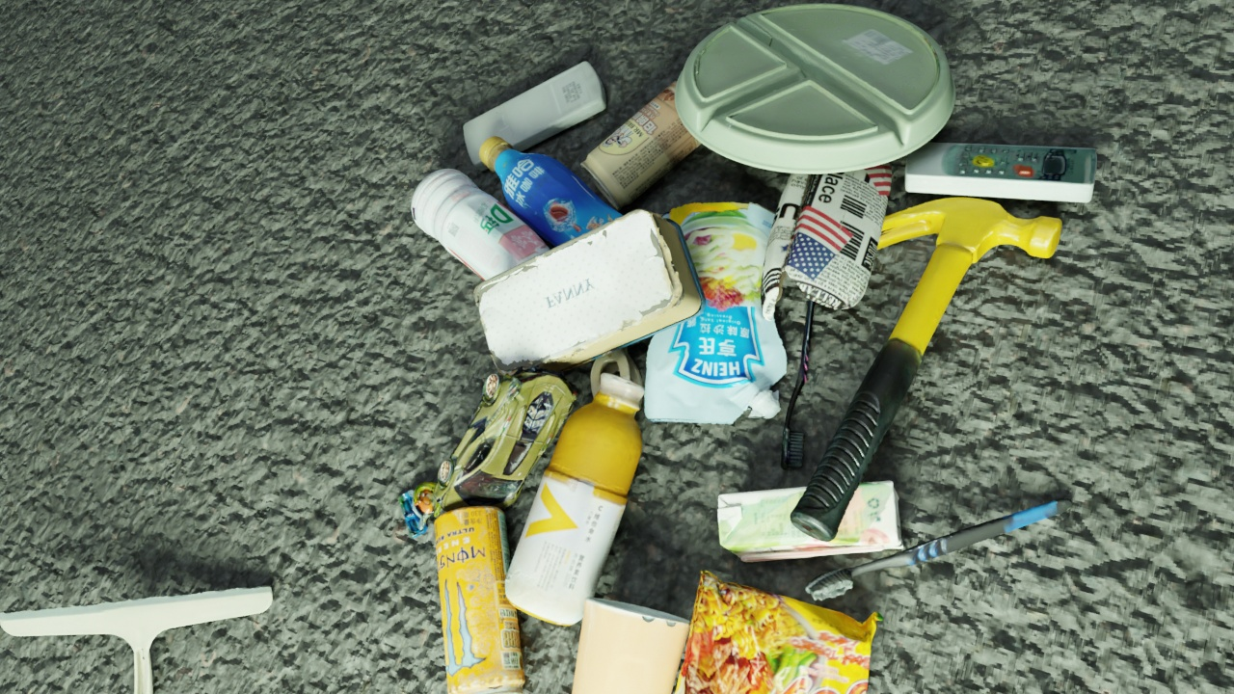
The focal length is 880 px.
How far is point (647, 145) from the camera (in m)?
0.768
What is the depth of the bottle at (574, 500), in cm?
67.9
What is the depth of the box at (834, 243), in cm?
68.7
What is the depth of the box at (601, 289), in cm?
69.6
